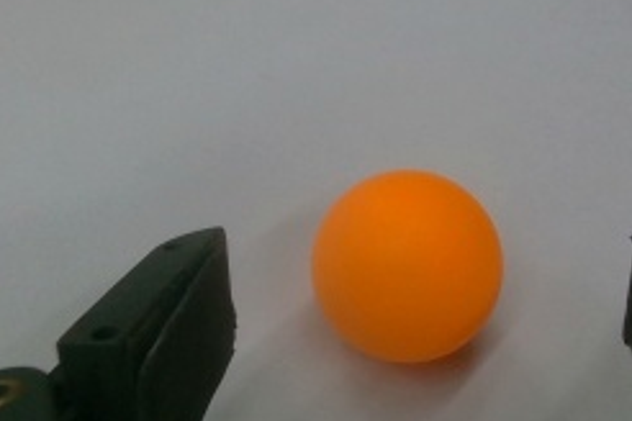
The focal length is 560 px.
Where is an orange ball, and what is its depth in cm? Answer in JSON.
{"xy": [407, 257], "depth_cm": 10.2}
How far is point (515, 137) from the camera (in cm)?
17.8
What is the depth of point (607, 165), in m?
0.176
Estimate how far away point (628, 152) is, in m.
0.181
